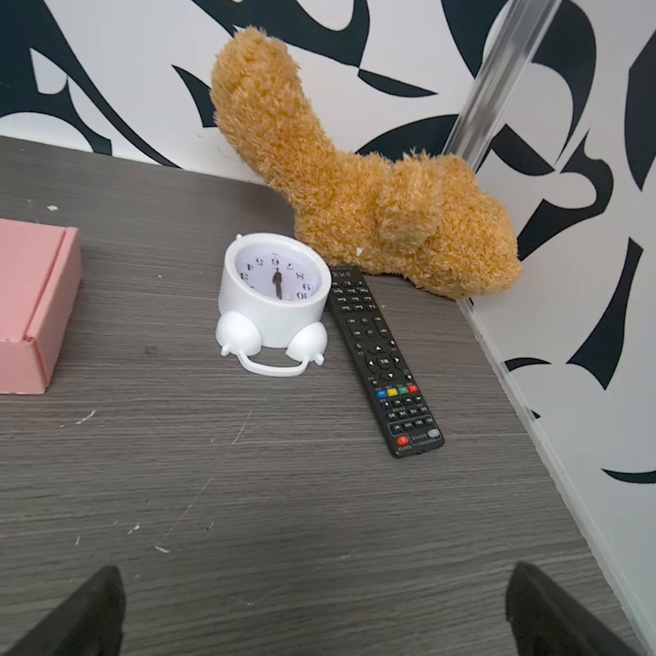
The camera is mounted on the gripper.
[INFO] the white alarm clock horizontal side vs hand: Left.
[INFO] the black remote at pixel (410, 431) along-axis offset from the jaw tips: 0.176 m.
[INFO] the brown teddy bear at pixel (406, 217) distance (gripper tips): 0.295 m.
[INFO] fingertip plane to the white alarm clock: 0.263 m.
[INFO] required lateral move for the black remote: Right.
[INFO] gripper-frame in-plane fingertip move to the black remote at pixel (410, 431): Right 0.061 m, then down 0.088 m.
